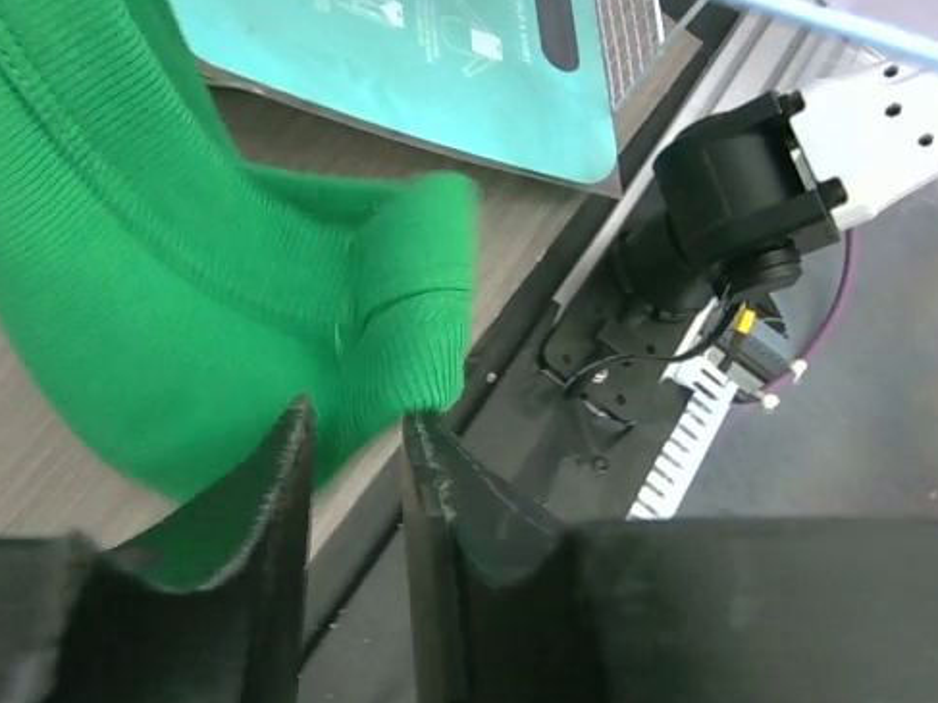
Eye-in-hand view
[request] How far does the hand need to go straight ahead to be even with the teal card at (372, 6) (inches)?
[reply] 14 in
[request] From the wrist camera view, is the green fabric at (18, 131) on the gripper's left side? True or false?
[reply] True
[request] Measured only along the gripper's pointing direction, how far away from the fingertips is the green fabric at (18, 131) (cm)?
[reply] 5 cm
